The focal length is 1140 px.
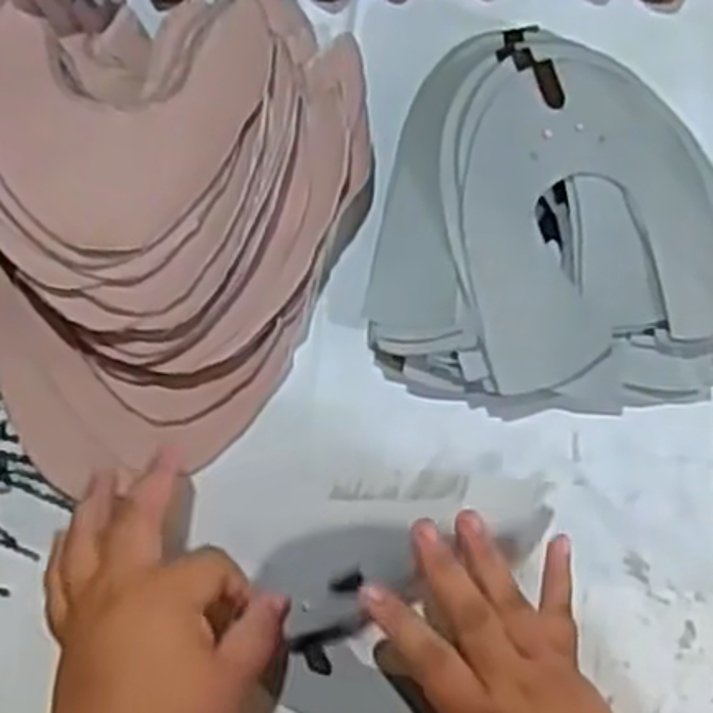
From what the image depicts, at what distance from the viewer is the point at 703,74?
666 mm

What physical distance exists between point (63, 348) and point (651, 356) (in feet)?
1.055

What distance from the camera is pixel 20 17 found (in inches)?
26.21

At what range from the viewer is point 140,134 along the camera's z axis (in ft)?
2.065

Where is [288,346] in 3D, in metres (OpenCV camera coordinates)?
(-0.037, -0.005, 0.633)

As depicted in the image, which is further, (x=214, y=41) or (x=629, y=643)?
(x=214, y=41)

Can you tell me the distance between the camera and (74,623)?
539 mm

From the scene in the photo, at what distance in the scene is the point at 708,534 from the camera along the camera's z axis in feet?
1.967

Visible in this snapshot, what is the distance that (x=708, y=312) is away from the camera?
0.604 meters

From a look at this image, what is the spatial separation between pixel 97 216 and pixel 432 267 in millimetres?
177

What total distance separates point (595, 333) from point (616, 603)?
14.4 centimetres

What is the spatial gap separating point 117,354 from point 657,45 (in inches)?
14.26

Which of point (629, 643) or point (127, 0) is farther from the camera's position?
point (127, 0)

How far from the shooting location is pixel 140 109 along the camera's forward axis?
2.098 ft

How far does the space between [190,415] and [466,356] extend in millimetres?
154

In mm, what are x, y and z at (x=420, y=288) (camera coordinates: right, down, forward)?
(35, -36, 610)

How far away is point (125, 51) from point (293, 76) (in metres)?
0.105

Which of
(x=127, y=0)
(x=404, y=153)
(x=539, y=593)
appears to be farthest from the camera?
(x=127, y=0)

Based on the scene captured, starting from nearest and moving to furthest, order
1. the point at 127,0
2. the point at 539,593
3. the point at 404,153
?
the point at 539,593, the point at 404,153, the point at 127,0

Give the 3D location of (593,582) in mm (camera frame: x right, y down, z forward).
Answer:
(126, 119, 595)

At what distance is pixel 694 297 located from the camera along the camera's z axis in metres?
0.603

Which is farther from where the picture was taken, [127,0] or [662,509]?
[127,0]

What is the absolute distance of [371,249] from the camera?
2.085 feet
